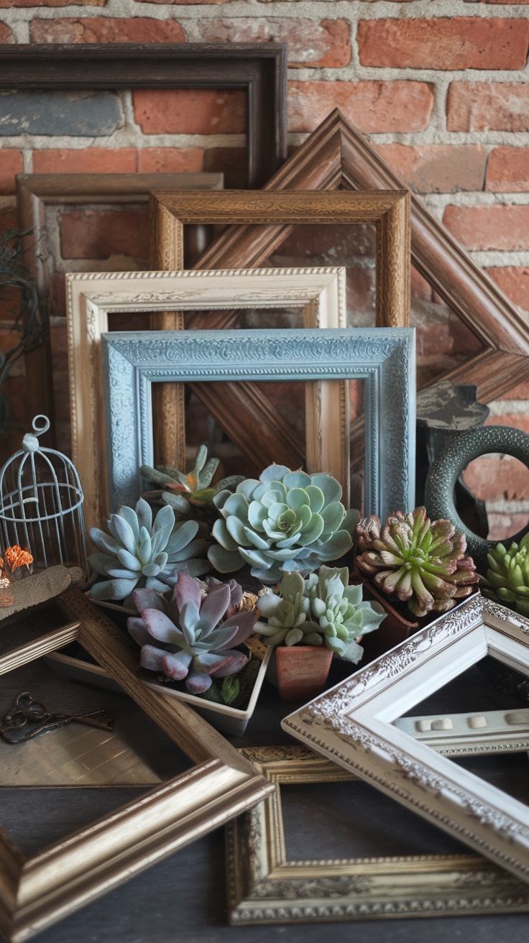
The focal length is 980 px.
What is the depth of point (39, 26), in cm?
105.6
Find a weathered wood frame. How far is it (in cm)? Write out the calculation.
Location: (182, 299)
Endpoints: (72, 367), (343, 324)
Size in pixels = √((343 - 72)² + (367 - 324)²) = 274 px
Physical size ≈ 28.6 cm
Distance = focal length × physical size / size in pixels = 980 × 28.6 / 274 = 102.3 cm
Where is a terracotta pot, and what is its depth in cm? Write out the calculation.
Location: (302, 670)
Endpoints: (284, 701), (317, 645)
Size in pixels = √((317 - 284)² + (701 - 645)²) = 65 px
Physical size ≈ 5.7 cm
Distance = focal length × physical size / size in pixels = 980 × 5.7 / 65 = 85.9 cm
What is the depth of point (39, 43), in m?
1.05
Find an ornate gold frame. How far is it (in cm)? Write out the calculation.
Location: (267, 236)
Endpoints: (161, 463), (335, 191)
Size in pixels = √((335 - 161)² + (463 - 191)²) = 323 px
Physical size ≈ 34.0 cm
Distance = focal length × physical size / size in pixels = 980 × 34.0 / 323 = 103.2 cm
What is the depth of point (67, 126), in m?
1.07
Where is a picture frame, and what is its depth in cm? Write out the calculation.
Location: (265, 364)
Endpoints: (103, 384), (412, 401)
Size in pixels = √((412 - 103)² + (401 - 384)²) = 309 px
Physical size ≈ 31.5 cm
Distance = focal length × physical size / size in pixels = 980 × 31.5 / 309 = 99.9 cm
